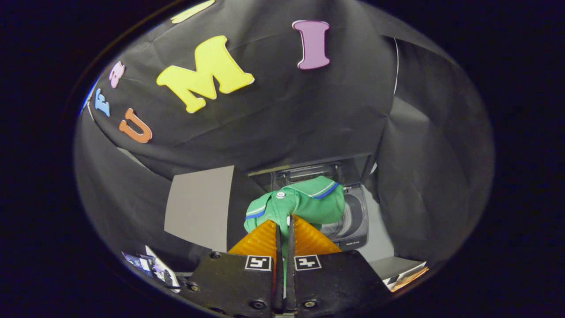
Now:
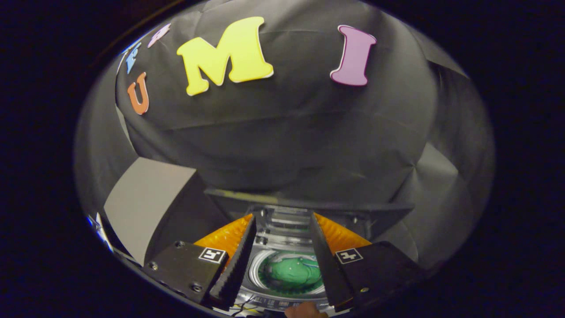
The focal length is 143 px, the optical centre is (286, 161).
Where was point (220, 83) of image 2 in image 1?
[214, 97]
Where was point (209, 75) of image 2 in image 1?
[201, 94]
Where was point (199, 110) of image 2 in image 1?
[204, 120]
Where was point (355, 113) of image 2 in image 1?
[326, 86]
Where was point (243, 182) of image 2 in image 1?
[258, 159]
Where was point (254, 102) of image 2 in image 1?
[247, 101]
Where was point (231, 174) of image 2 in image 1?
[246, 157]
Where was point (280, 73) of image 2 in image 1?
[259, 77]
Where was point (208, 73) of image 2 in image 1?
[200, 93]
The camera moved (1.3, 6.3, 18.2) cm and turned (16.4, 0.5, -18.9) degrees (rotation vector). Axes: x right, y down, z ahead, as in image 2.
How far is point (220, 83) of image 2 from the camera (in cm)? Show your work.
Match in image 1: (214, 97)
Lens distortion: too large to triangulate
Estimated depth: about 38.3 cm
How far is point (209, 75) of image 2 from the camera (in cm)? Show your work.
Match in image 1: (201, 94)
Lens distortion: too large to triangulate
Estimated depth: about 35.2 cm
